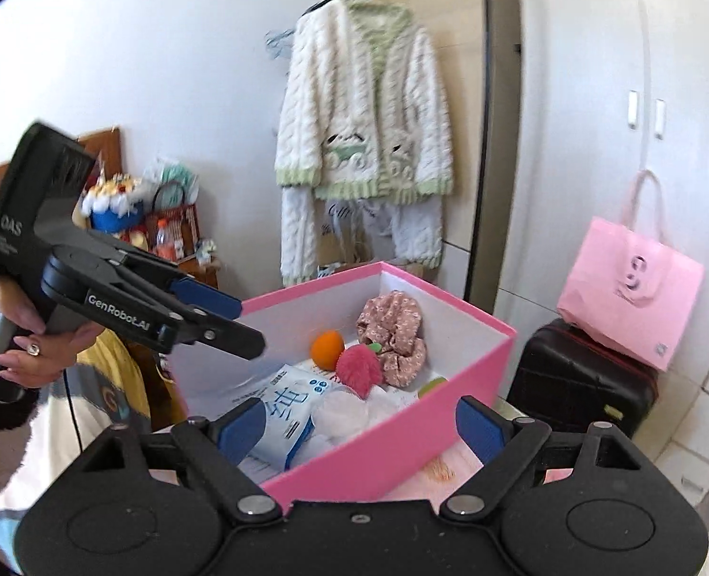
camera distance difference the point at <345, 100> vs the point at <635, 460>: 83.3 cm
camera distance difference the point at <262, 36> vs the point at <335, 475>: 96.1 cm
camera distance difference the point at <249, 283> vs the point at <439, 26>: 64.4 cm
the point at <338, 145> camera range: 92.4 cm
the point at <335, 475> to the point at <439, 26> straight line: 133.9 cm
distance between the point at <262, 36> and the point at <345, 100>: 69.4 cm
